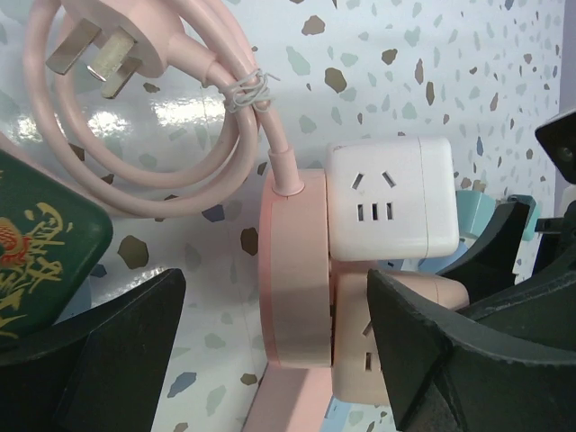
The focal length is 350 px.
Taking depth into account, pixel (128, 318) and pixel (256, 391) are 17.9 cm apart.
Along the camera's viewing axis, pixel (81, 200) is 9.8 cm out.
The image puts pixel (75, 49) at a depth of 10.7 cm.
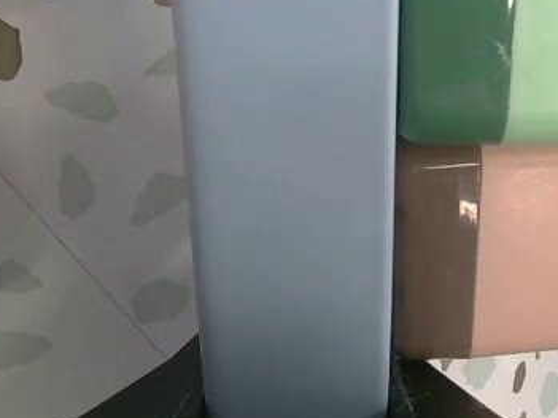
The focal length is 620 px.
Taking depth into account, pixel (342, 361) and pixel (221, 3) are 4.8 cm apart.
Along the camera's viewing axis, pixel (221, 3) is 7.0 cm out.
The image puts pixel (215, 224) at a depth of 7.8 cm.
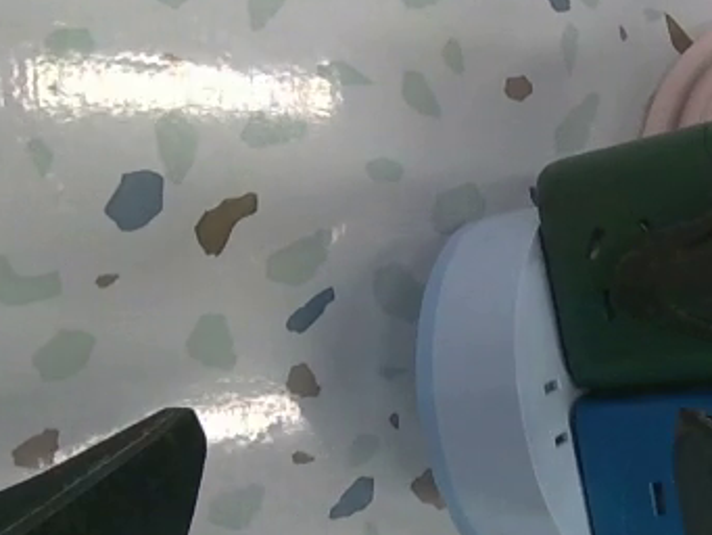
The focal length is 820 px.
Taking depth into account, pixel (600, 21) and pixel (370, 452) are 15.5 cm apart.
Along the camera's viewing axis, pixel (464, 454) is 19.1 cm out.
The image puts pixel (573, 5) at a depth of 25.3 cm.
